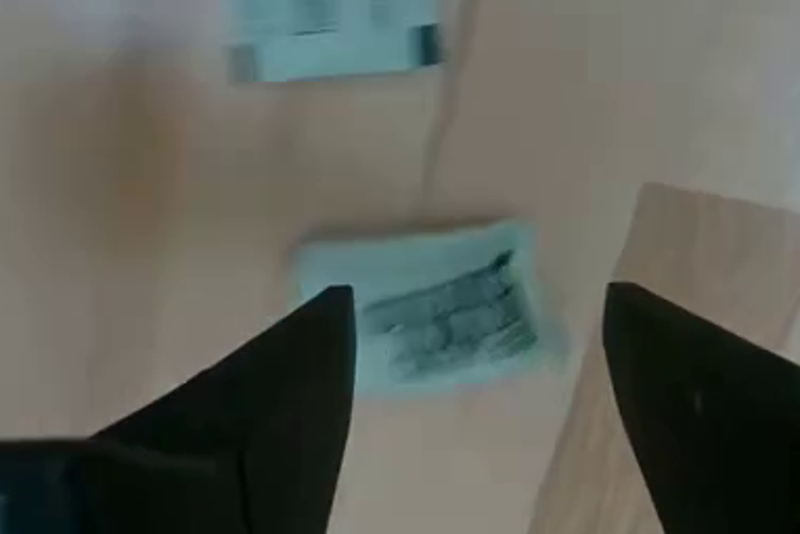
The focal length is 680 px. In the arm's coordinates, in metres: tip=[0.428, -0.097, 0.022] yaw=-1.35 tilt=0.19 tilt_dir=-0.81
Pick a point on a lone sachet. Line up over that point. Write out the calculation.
Lone sachet: pixel (432, 310)
Where the gripper would land: (460, 268)
Gap right in the image ≈ -0.005 m
Gap up in the image ≈ -0.008 m
Image right, in the arm's axes = (cos(yaw), sin(yaw)) = (cos(-1.35), sin(-1.35)) = (0.219, -0.976)
Image up, in the arm's axes = (-sin(yaw), cos(yaw)) = (0.976, 0.219)
Move = gap right × image right + gap up × image up = -0.005 × (0.219, -0.976) + (-0.008) × (0.976, 0.219) = (-0.009, 0.003) m
Target = tip + move = (0.428, -0.097) + (-0.009, 0.003) = (0.419, -0.094) m
Length of the move = √((-0.009)² + 0.003²) = 0.009 m
Lined up before the move (within 0.02 m)? 0.009 < 0.02, so yes
